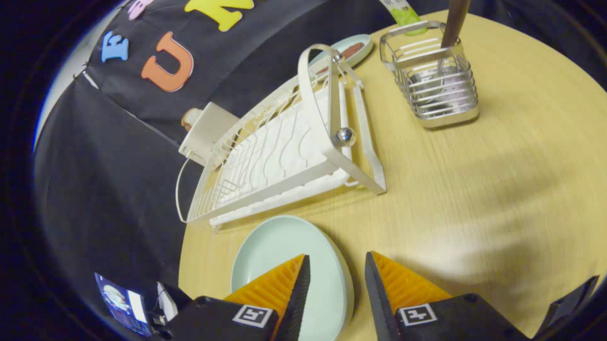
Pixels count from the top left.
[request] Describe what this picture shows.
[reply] A gripper with orange and black fingers reaches over a light wooden table holding a pale green plate, a white dish rack and a metal wire utensil holder, with colorful letters on dark cloth behind.
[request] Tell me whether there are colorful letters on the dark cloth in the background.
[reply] Yes, there are colorful letters on the dark cloth.
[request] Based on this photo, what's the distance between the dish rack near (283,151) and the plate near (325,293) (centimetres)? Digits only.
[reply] 27.5
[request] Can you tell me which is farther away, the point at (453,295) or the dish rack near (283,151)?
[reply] dish rack near (283,151)
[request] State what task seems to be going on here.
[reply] The gripper seems to be handling a plate near a dish rack, perhaps to put it in the rack.
